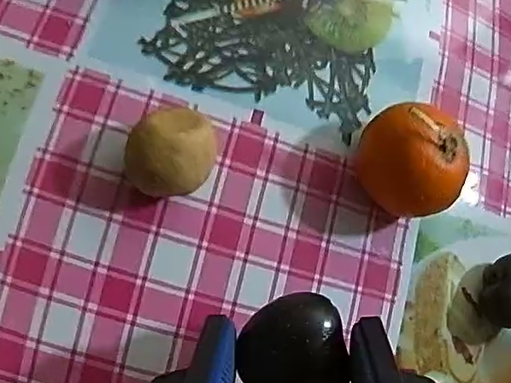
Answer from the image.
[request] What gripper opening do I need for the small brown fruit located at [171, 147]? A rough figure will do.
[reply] About 25 mm, judging by the image.
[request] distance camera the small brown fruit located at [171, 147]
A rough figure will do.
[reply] Close to 134 mm.
